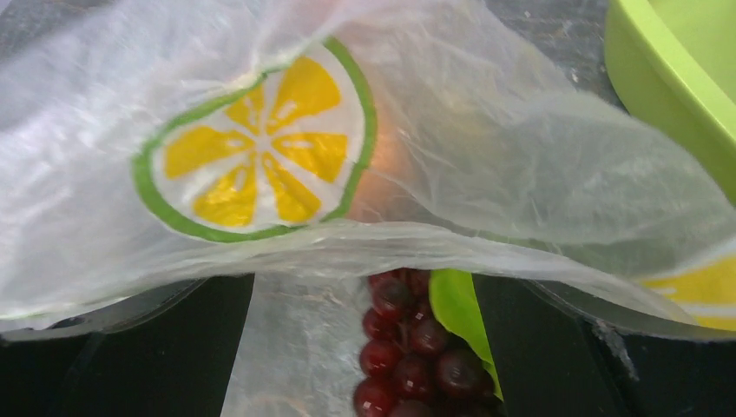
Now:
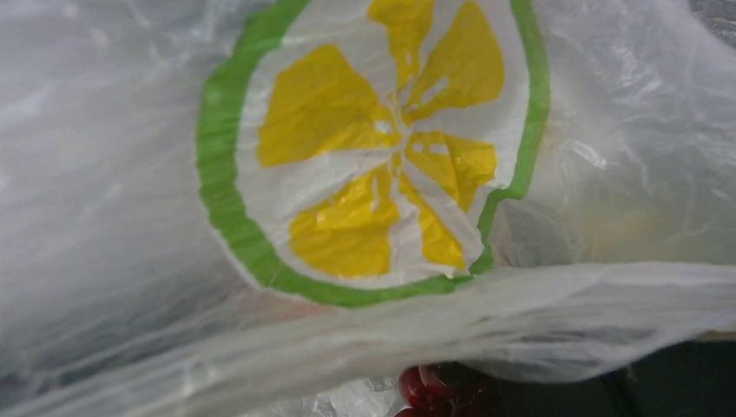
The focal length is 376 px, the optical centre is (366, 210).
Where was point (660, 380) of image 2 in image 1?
on the gripper
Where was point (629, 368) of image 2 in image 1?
on the gripper
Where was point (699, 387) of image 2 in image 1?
on the gripper
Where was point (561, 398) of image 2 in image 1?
on the gripper
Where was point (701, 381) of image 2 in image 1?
on the gripper
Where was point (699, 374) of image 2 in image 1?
on the gripper
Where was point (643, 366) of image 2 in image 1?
on the gripper
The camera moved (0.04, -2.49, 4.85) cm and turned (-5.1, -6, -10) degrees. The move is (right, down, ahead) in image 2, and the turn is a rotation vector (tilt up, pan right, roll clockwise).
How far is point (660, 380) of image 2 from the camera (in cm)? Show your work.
Same point in image 1: it moves with the camera, so can't triangulate
Estimated depth ≈ 5.6 cm
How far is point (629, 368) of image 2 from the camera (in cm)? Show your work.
Same point in image 1: it moves with the camera, so can't triangulate
Estimated depth ≈ 6.1 cm
